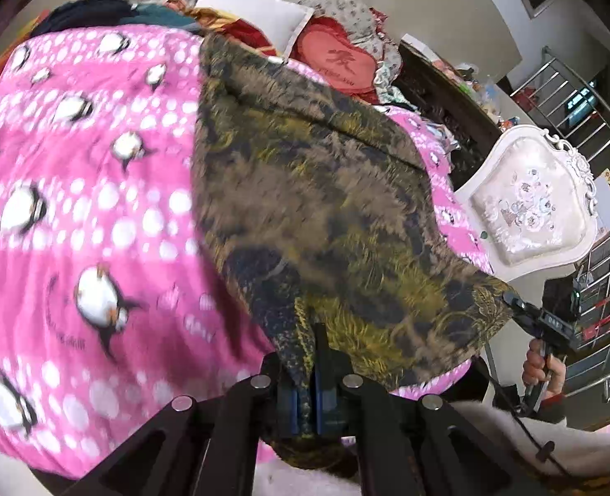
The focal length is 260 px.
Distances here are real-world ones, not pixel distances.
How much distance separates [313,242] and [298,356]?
0.556 feet

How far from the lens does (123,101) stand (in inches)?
7.53

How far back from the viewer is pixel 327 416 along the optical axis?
6.5 centimetres

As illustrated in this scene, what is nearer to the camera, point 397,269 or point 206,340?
point 206,340

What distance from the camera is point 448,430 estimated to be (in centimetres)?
4.8

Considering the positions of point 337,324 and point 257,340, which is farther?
point 337,324

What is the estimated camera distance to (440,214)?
0.553 m

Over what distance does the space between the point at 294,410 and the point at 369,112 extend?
0.477 metres

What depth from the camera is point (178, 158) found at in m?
0.195

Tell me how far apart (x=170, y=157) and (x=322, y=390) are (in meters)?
0.213

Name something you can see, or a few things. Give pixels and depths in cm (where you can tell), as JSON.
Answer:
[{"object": "dark garment", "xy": [317, 217], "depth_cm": 27.6}, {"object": "pink penguin-print blanket", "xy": [85, 201]}, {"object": "white chair", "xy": [528, 201]}, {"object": "red cushion", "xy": [337, 64], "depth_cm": 75.2}, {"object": "white pillow", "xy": [258, 14]}]

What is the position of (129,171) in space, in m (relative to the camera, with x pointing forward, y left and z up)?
(0.163, 0.140, 0.064)

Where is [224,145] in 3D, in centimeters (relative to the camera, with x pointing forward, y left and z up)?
(22.7, 7.8, 10.1)

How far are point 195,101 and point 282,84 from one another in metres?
0.136

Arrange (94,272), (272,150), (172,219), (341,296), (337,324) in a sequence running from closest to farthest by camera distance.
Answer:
(94,272) → (172,219) → (337,324) → (341,296) → (272,150)

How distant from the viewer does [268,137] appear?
292 mm

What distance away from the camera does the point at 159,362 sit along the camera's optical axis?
0.121 meters

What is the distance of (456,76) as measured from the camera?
3.011ft
